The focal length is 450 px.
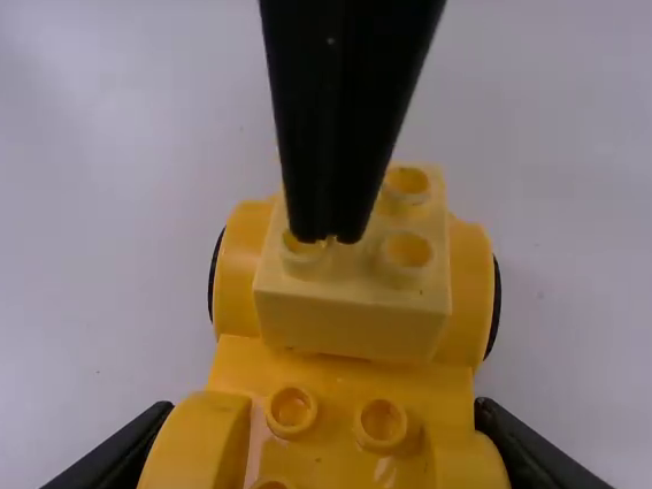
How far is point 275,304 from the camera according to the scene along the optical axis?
7.5cm

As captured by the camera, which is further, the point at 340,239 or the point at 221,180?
the point at 221,180

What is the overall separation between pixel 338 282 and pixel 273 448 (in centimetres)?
3.2

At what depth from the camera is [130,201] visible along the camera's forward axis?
146 millimetres

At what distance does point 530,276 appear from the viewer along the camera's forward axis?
121mm

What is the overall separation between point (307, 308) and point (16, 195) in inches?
5.01

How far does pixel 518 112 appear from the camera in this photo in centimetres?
16.1

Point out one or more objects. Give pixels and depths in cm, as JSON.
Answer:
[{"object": "pale-yellow brick", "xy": [353, 322], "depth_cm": 7.5}, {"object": "yellow wheeled chassis", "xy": [336, 376], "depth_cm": 8.6}]

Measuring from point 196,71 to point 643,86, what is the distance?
0.171 metres

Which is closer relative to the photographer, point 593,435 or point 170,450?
point 170,450

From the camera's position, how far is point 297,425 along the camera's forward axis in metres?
0.081

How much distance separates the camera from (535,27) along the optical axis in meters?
0.193

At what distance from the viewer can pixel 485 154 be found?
14.8cm

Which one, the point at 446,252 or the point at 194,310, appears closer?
the point at 446,252

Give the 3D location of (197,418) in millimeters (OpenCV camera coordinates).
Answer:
(-21, 29, 73)

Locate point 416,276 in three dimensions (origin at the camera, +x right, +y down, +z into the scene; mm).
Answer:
(15, 5, 72)

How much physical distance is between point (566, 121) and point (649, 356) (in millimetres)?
86

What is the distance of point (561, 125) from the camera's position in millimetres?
157
